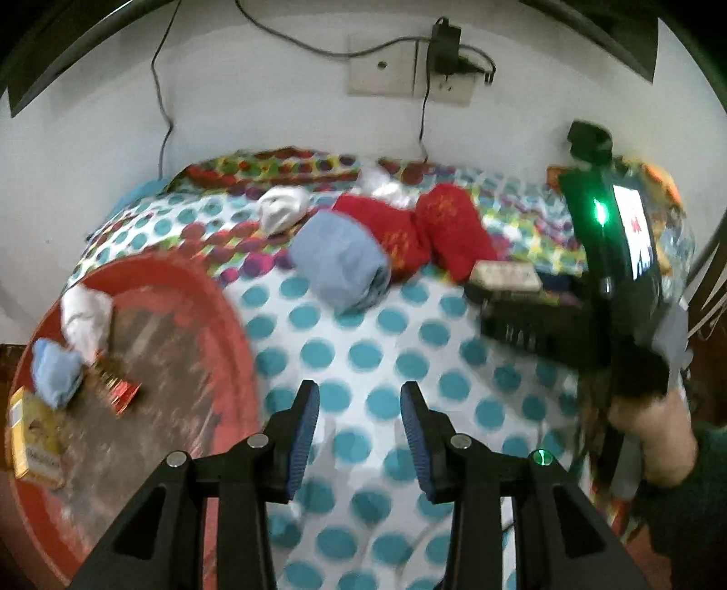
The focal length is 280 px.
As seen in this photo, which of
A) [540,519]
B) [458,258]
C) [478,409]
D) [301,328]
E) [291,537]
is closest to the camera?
[540,519]

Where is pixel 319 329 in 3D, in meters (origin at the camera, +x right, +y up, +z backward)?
(-0.030, -0.013, -0.210)

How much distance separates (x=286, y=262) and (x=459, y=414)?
19.5 centimetres

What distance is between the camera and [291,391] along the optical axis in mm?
180

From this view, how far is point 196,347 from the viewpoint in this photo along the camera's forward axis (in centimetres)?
19.5

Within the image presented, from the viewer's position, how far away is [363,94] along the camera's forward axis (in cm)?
28.1

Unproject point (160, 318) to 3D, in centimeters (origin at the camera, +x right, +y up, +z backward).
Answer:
(-18.2, -0.6, -20.9)

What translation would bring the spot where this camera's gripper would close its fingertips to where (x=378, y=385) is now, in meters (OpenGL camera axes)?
(0.013, -0.015, -0.055)

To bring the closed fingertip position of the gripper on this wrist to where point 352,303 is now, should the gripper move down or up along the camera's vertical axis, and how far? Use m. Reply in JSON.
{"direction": "up", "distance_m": 0.042}

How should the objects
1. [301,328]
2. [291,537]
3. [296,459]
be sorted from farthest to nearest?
1. [301,328]
2. [291,537]
3. [296,459]

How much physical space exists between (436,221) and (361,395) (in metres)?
0.166

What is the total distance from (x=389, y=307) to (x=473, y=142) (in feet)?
1.037

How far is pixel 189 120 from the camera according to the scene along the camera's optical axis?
0.267m

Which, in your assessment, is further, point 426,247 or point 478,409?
point 426,247

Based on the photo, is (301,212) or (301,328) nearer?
(301,328)

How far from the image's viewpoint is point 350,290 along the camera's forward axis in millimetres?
197

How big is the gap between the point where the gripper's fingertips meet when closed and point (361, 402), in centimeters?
5.3

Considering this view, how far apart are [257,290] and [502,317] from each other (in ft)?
0.630

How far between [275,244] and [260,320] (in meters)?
0.093

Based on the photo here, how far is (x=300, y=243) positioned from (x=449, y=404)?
0.163m

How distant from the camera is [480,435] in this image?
0.535 ft

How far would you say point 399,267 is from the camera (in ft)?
0.712

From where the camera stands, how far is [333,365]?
0.193m

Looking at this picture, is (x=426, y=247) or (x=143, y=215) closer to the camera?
(x=426, y=247)

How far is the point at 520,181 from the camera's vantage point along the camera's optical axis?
383mm

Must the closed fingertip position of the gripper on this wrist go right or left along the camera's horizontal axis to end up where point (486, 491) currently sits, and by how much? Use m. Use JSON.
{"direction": "right", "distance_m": 0.031}

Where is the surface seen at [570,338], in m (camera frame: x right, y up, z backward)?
(0.105, -0.013, -0.108)
